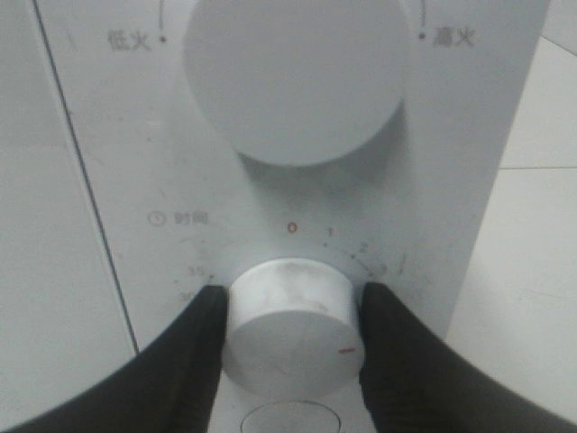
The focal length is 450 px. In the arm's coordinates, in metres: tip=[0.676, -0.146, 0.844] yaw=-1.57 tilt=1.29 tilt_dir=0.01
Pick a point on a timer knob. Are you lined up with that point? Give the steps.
Timer knob: at (290, 326)
Spot straight below the gripper: (289, 316)
Offset right in the image: about 0.001 m
Offset up in the image: about -0.011 m
Image right, in the arm's axes = (cos(yaw), sin(yaw)) = (cos(-1.57), sin(-1.57)) = (0.001, -1.000)
Image up, in the arm's axes = (-sin(yaw), cos(yaw)) = (1.000, 0.001)
Move = offset right * image right + offset up * image up = 0.001 * (0.001, -1.000) + (-0.011) * (1.000, 0.001) = (-0.011, -0.001) m
Goal = tip + move = (0.676, -0.146) + (-0.011, -0.001) = (0.665, -0.147) m
Distance to move = sqrt((-0.011)^2 + (-0.001)^2) = 0.011 m
Lined up (within 0.02 m)? 0.011 < 0.02, so yes
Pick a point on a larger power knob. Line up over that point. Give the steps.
Larger power knob: at (294, 77)
Spot straight below the gripper: (289, 316)
Offset right in the image: about 0.003 m
Offset up in the image: about -0.008 m (as if seen from straight overhead; perspective puts the point's pixel above the landing spot)
Image right, in the arm's axes = (cos(yaw), sin(yaw)) = (cos(-1.57), sin(-1.57)) = (0.001, -1.000)
Image up, in the arm's axes = (-sin(yaw), cos(yaw)) = (1.000, 0.001)
Move = offset right * image right + offset up * image up = 0.003 * (0.001, -1.000) + (-0.008) * (1.000, 0.001) = (-0.008, -0.003) m
Goal = tip + move = (0.676, -0.146) + (-0.008, -0.003) = (0.668, -0.149) m
Distance to move = sqrt((-0.008)^2 + (-0.003)^2) = 0.009 m
Lined up already (within 0.02 m)? 0.009 < 0.02, so yes
